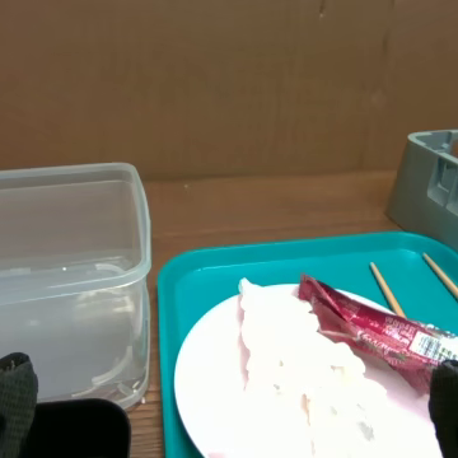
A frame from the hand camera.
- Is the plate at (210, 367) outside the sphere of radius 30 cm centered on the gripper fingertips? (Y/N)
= N
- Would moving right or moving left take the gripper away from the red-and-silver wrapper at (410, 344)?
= left
